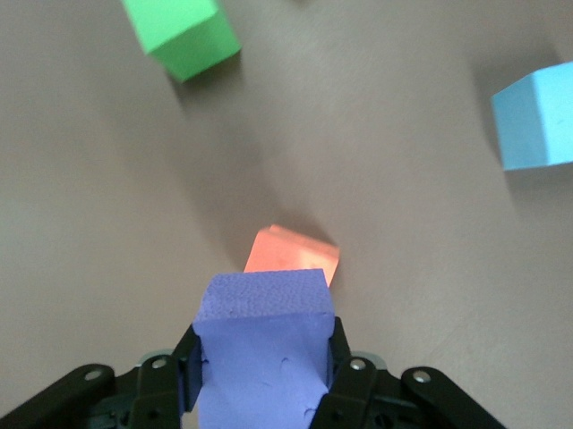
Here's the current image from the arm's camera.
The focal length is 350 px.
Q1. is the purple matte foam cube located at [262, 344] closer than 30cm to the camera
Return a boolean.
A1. true

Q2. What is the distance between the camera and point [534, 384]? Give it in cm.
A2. 28.8cm

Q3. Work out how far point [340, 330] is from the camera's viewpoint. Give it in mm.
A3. 146mm

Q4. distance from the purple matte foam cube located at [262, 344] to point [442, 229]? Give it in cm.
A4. 21.1cm

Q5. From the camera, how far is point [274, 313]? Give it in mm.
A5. 136mm

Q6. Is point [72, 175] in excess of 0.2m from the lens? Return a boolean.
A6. true

